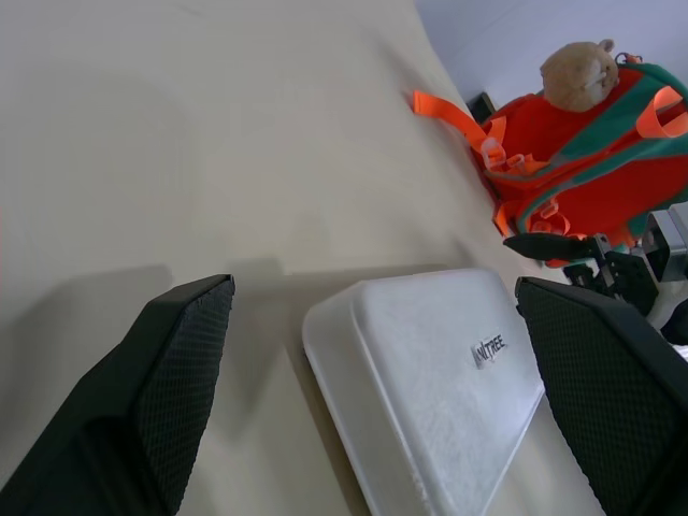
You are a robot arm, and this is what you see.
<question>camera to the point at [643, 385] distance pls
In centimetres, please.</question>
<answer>6.1</answer>
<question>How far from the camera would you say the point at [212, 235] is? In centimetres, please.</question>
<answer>13.6</answer>
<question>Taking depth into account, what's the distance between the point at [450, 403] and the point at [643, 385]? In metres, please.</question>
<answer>0.085</answer>
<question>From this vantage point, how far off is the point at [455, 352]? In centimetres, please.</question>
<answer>15.7</answer>
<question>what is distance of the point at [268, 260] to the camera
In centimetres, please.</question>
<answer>15.1</answer>
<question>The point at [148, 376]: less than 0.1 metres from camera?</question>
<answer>Yes.</answer>
